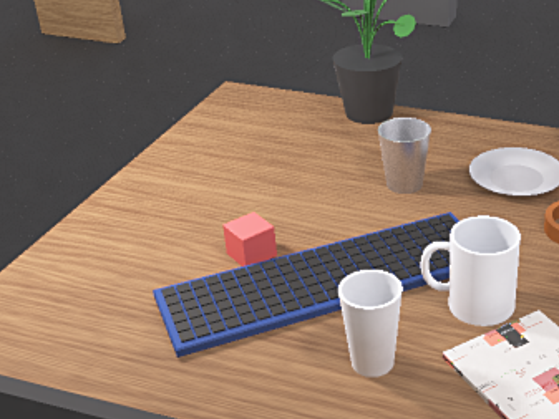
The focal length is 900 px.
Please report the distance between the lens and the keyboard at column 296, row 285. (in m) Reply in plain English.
The depth is 1.174 m.
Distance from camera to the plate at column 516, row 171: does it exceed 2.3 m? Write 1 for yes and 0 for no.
0
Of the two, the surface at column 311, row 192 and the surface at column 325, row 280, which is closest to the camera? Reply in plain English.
The surface at column 325, row 280, by the look of it.
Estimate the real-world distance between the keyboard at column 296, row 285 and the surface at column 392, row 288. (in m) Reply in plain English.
roughly 0.184 m
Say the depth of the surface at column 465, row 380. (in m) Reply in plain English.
The camera is 1.017 m from the surface at column 465, row 380.
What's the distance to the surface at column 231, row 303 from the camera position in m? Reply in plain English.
1.159 m or so.
